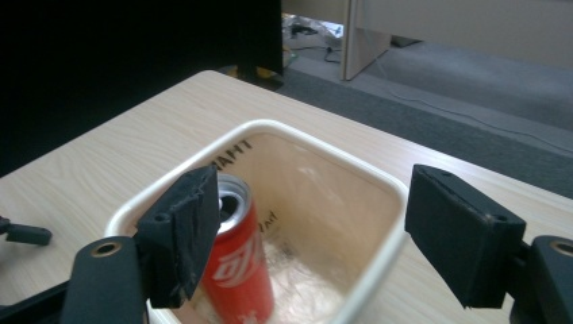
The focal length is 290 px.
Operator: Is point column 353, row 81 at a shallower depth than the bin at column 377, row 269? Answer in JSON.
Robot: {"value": false}
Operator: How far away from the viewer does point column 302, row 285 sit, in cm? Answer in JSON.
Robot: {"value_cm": 29.4}
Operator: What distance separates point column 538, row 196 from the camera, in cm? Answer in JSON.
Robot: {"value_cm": 35.7}
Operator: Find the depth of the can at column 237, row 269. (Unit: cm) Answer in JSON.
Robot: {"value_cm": 19.1}
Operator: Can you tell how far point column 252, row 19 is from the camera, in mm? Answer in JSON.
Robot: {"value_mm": 1553}
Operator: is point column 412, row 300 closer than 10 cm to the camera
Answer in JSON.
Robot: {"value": false}
